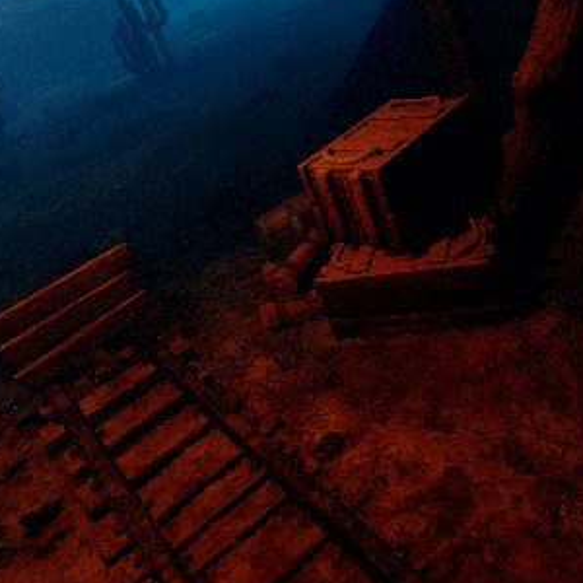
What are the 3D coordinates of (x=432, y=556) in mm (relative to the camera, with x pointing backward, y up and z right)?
(-2783, -1096, 585)

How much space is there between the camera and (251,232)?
274 inches

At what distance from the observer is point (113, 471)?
364 cm

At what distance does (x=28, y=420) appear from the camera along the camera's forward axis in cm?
494

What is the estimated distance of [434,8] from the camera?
3.80 m

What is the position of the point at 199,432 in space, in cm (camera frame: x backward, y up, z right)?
(-386, -83, -57)

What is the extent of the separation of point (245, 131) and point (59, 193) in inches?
161

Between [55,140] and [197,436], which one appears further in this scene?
[55,140]

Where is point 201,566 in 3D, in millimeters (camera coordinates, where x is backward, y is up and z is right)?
(-3063, -1270, -434)

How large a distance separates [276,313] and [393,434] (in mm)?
1454

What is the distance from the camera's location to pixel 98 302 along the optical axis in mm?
4581

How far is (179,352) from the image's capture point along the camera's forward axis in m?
4.60

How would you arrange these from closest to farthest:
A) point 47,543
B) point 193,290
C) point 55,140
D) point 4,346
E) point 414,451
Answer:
point 414,451 → point 47,543 → point 4,346 → point 193,290 → point 55,140

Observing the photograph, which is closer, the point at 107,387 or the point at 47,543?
the point at 47,543

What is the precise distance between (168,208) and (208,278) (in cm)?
299

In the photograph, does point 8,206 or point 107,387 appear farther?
point 8,206

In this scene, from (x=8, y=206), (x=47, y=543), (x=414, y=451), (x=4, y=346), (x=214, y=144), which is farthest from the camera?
(x=8, y=206)

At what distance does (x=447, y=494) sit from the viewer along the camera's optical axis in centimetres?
299

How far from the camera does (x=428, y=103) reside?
416cm

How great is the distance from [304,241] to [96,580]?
260 centimetres

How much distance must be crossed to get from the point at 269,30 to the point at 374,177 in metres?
19.3

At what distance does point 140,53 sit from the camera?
19551 millimetres

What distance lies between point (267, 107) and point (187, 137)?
5.72 feet
